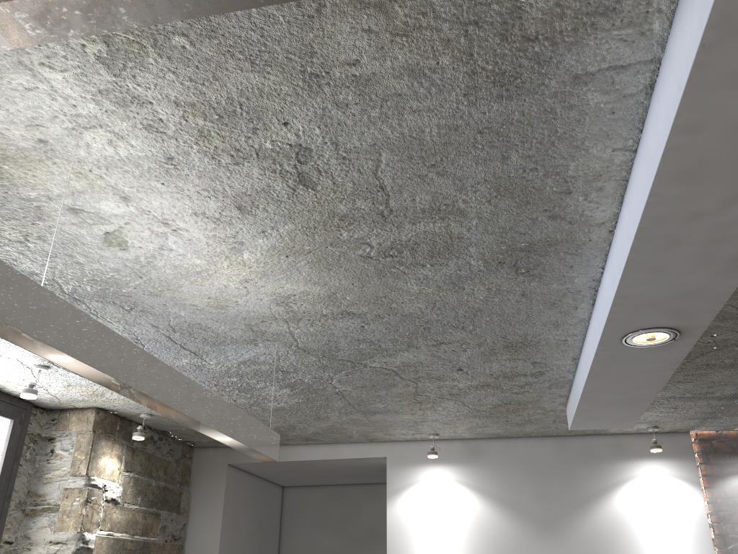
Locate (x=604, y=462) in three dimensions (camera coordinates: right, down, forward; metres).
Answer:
(1.67, 1.32, 4.54)

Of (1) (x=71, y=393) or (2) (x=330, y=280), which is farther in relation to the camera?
(1) (x=71, y=393)

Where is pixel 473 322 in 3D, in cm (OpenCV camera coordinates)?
(44, 19, 265)

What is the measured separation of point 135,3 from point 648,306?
178 centimetres

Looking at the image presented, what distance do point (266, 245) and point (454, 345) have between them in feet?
3.88

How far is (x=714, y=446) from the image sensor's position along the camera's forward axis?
13.1 ft

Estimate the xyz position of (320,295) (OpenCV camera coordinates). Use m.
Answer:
(-0.18, 0.07, 2.42)

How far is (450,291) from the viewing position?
7.79 feet

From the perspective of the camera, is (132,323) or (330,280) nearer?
(330,280)

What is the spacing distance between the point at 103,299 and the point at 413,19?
177cm

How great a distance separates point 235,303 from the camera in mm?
2495

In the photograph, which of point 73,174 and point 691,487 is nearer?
point 73,174

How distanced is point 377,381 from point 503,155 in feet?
6.76

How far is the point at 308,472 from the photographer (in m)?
5.51

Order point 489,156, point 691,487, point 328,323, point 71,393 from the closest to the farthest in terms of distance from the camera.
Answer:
point 489,156 < point 328,323 < point 71,393 < point 691,487

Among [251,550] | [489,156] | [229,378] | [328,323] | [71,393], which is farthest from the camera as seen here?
[251,550]

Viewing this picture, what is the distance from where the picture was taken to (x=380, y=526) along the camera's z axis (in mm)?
5968

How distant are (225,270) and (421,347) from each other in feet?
3.56

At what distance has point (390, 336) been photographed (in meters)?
2.82

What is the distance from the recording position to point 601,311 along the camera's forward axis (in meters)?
2.33

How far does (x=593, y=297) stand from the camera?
2413mm

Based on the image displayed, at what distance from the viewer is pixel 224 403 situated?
87.2 inches

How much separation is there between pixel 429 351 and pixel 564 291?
32.6 inches
